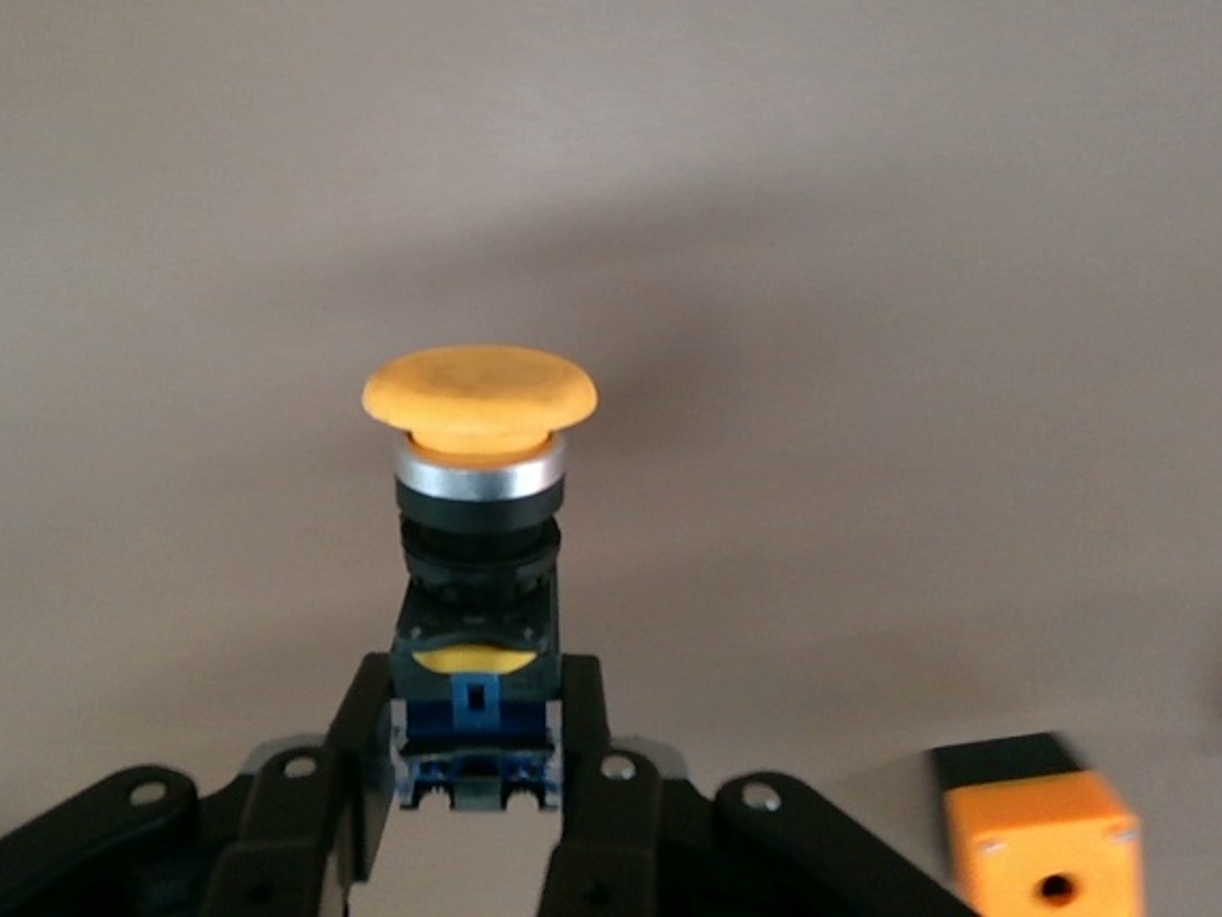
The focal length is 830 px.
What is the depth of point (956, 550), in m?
0.427
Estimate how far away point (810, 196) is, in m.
0.386
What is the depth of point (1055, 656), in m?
0.438
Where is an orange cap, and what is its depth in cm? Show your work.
Pixel: (482, 391)
Edges: (364, 406), (595, 406)
Apparent span = 595 − 364 = 231 px
Real span ≈ 3.9 cm
Distance = focal length × real span ÷ apparent span = 830 × 3.9 ÷ 231 = 14.0 cm
